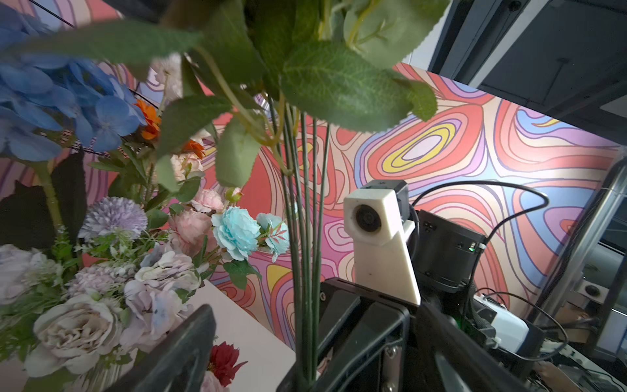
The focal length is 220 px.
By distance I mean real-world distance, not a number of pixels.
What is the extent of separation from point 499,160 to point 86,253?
886mm

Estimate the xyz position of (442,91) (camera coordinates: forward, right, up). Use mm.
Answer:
(680, 395, 294)

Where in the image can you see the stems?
(305, 258)

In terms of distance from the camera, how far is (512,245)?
2.043ft

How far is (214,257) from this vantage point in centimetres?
31.6

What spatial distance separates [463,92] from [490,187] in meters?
0.279

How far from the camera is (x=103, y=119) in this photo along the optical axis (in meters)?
0.184

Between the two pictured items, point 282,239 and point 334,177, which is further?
point 334,177

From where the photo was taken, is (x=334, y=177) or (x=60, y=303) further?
(x=334, y=177)

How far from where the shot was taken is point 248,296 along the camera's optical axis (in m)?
0.811

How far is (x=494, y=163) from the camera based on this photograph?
25.07 inches

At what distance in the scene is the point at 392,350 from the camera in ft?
0.440

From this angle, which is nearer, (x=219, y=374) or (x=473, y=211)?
(x=219, y=374)

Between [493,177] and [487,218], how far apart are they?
0.370 ft

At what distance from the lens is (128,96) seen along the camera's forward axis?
0.665 feet

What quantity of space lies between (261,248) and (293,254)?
277 millimetres

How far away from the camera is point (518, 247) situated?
620 millimetres

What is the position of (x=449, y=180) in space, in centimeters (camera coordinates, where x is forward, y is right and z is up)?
(66.2, 40.4, 3.5)
